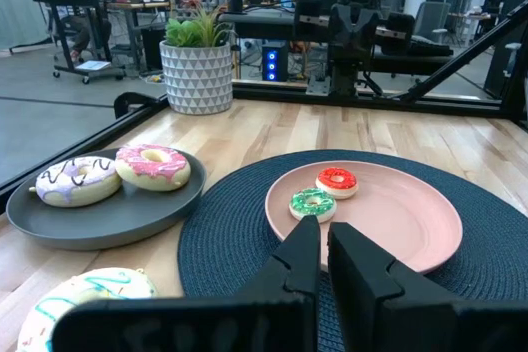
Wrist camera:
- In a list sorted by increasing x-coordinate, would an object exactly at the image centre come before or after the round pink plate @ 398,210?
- Before
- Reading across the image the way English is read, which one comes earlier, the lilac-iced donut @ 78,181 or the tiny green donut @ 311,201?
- The lilac-iced donut
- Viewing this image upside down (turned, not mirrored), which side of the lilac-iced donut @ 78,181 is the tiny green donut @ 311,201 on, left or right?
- Left
